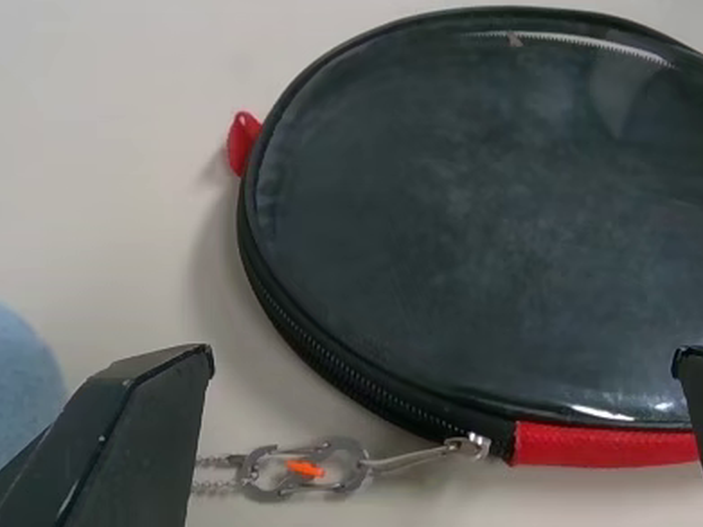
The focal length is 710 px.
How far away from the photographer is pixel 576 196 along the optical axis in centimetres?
21.6

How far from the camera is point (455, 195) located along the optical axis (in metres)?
0.217

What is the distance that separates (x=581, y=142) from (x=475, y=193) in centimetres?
4.3

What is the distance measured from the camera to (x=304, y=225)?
21.1 cm

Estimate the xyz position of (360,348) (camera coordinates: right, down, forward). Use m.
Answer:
(0.002, 0.022, 0.184)

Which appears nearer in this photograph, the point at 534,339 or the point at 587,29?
the point at 534,339

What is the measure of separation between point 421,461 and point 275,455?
3.9 centimetres

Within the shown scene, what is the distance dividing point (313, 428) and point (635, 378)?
86 millimetres

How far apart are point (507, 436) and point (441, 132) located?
106mm

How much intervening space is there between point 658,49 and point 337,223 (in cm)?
13.9

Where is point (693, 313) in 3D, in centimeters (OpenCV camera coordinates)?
(9.4, 1.4, 18.9)

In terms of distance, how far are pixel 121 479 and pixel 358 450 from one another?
12.5cm

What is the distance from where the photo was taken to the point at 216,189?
25.0 centimetres

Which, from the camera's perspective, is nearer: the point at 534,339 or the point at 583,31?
the point at 534,339

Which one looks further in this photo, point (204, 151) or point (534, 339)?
point (204, 151)

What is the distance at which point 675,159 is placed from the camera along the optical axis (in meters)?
0.226

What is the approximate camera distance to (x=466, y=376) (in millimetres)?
177

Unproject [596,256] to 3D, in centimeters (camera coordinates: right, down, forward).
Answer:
(7.1, -0.2, 20.2)

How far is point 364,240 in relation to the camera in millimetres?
208

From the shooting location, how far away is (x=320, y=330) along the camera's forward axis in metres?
0.190

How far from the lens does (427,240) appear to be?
20.7 centimetres
